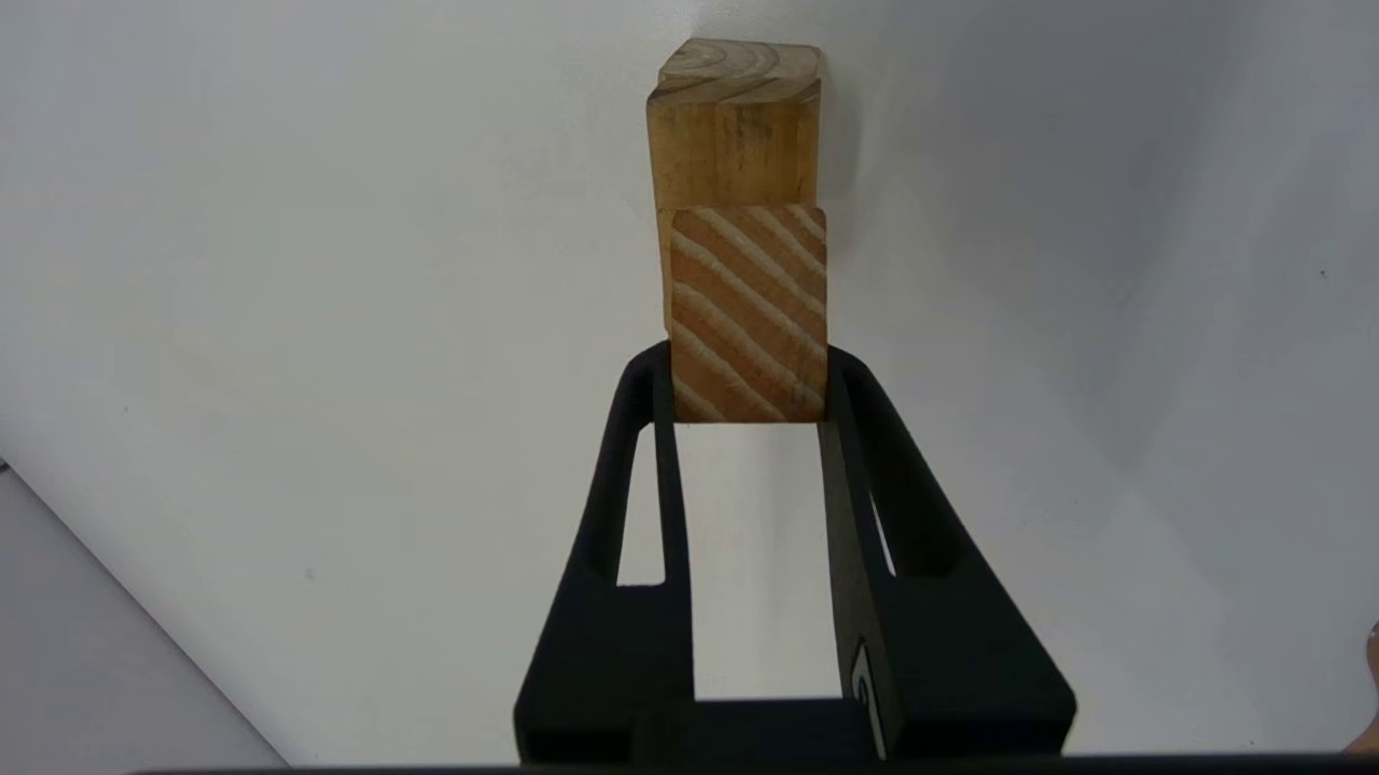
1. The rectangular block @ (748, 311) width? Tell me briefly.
It measures about 2.4 cm.
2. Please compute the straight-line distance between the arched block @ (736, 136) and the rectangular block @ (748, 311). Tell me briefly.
They're about 2.6 cm apart.
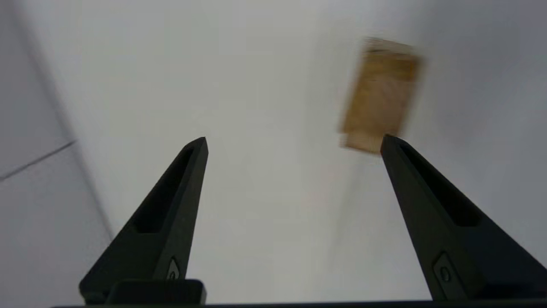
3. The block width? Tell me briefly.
It measures about 3.4 cm.
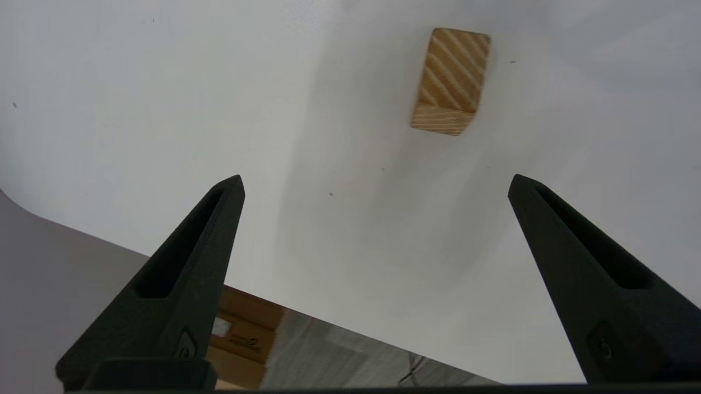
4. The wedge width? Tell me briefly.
It measures about 2.6 cm.
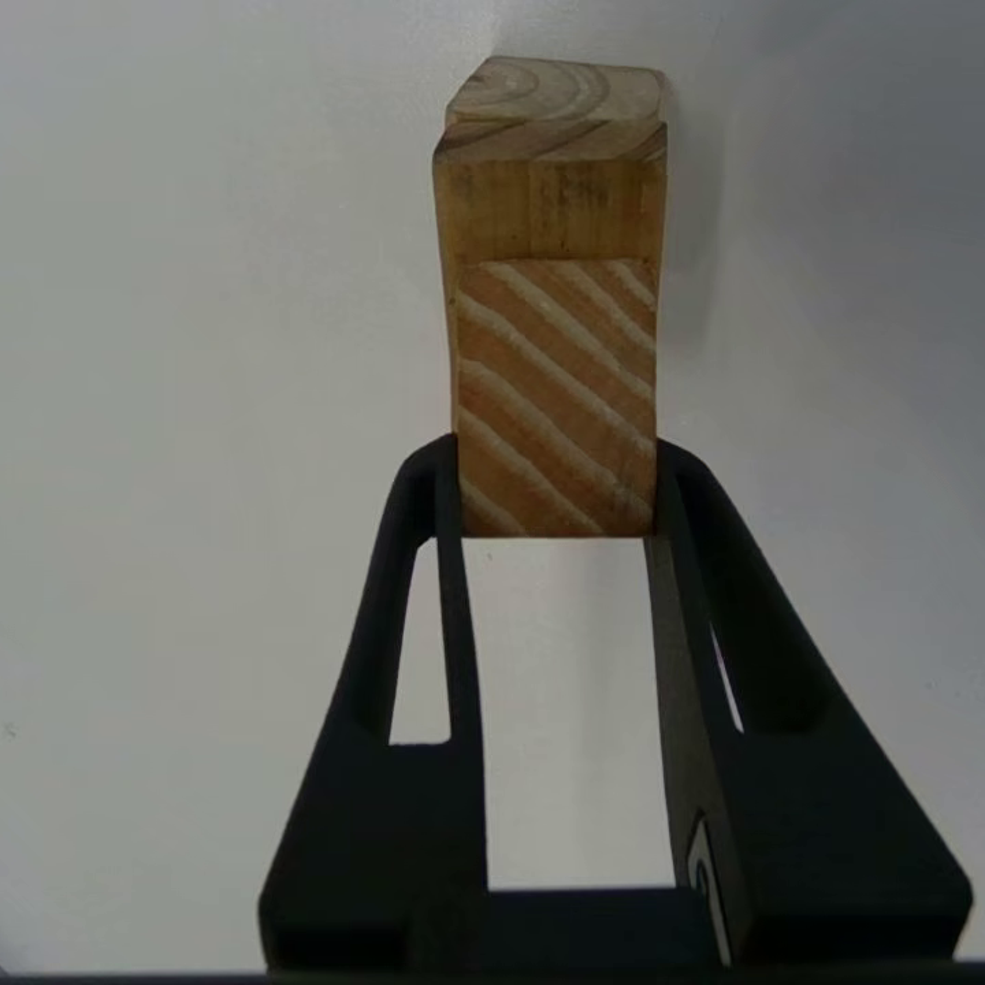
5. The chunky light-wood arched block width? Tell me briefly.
It measures about 2.4 cm.
